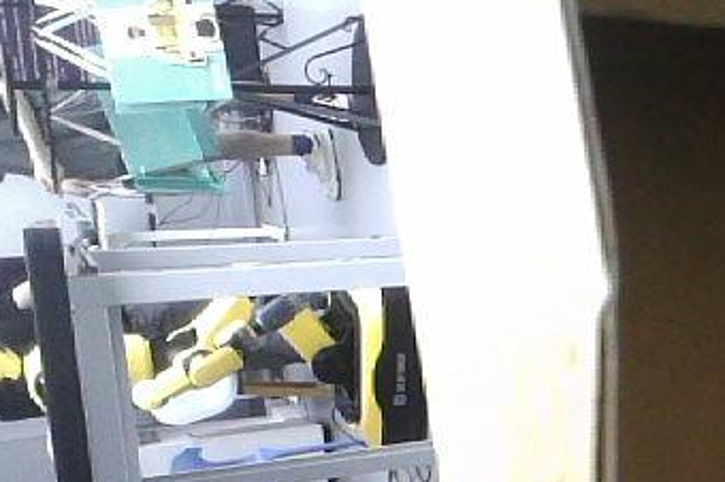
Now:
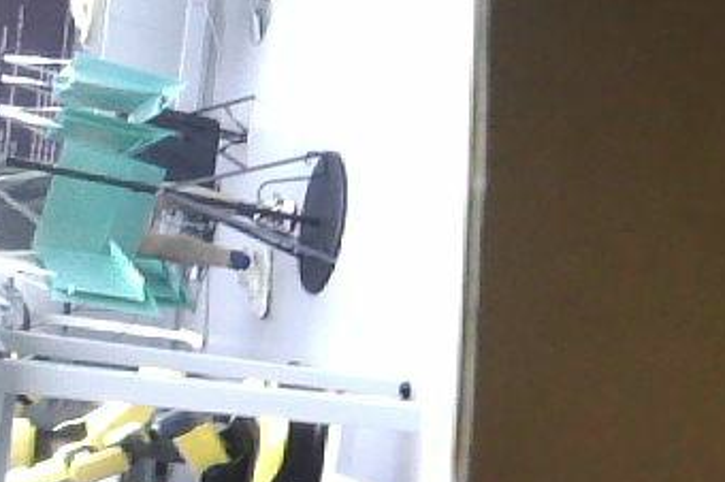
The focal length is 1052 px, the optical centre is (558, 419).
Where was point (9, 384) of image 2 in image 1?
[110, 297]
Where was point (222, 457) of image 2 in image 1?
[327, 340]
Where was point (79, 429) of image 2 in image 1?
[190, 336]
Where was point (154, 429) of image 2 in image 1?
[258, 324]
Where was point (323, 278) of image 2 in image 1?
[383, 146]
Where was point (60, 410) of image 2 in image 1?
[168, 321]
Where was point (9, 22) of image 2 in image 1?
out of view
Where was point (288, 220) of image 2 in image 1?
[340, 94]
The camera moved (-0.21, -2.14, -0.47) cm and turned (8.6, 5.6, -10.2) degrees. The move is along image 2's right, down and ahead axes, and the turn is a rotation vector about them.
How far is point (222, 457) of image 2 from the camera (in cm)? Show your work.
Match in image 1: (327, 340)
Lens distortion: small
Corrected for the turn = (327, 340) rotated by (-8.6, -5.6, 10.2) degrees = (222, 448)
Disparity in y = 448 − 457 = -9 px, too small to triangulate
Depth ≈ 243.6 cm
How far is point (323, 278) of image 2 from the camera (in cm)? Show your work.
Match in image 1: (383, 146)
Lens distortion: small
Corrected for the turn = (383, 146) rotated by (-8.6, -5.6, 10.2) degrees = (320, 270)
Disparity in y = 270 − 278 = -8 px, too small to triangulate
Depth ≈ 273.9 cm
